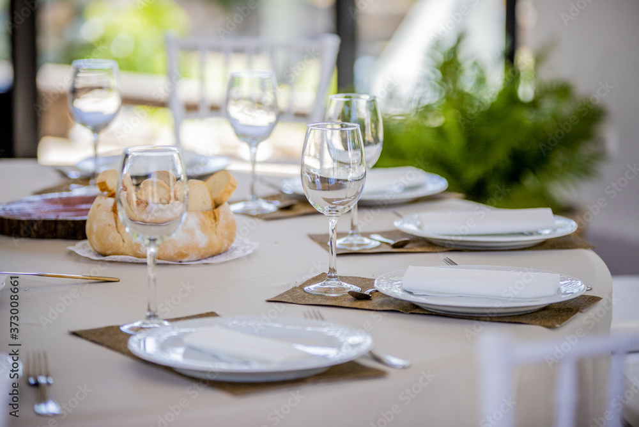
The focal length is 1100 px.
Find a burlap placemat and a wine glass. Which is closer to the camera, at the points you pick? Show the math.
Burlap placemat: pixel (405, 306), depth: about 133.4 cm
Wine glass: pixel (151, 209), depth: about 120.7 cm
Depths: 120.7 < 133.4
Closer to the camera: wine glass
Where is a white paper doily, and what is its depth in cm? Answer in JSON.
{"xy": [226, 256], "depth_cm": 156.7}
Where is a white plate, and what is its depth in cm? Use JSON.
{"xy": [278, 328], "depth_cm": 121.5}
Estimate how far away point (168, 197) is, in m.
1.208
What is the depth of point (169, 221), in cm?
121.4
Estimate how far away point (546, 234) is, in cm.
163.4
